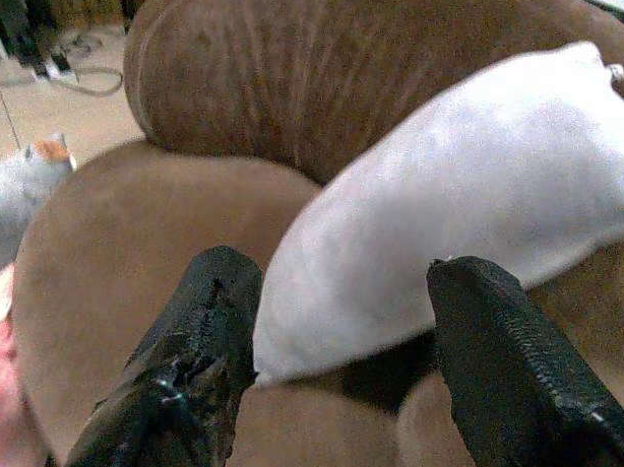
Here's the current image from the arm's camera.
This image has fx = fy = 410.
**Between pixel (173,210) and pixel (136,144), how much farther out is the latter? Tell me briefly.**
5.6 inches farther.

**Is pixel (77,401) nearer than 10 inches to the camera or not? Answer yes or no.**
no

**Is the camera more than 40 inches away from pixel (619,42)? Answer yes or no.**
no

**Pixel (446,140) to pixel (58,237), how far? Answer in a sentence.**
I'd say 21.3 inches.

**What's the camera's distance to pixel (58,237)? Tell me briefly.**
Maybe 22.9 inches.

